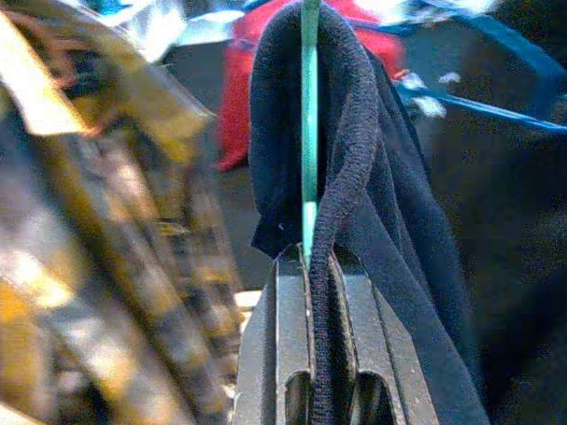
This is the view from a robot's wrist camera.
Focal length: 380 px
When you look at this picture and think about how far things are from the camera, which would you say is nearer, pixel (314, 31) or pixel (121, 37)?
pixel (314, 31)
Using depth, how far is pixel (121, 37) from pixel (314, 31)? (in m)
0.325 meters
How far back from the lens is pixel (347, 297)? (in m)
0.079 meters
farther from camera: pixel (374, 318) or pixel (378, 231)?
pixel (378, 231)
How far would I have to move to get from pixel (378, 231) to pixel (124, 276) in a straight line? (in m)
0.334 meters
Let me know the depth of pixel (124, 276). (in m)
0.383 meters
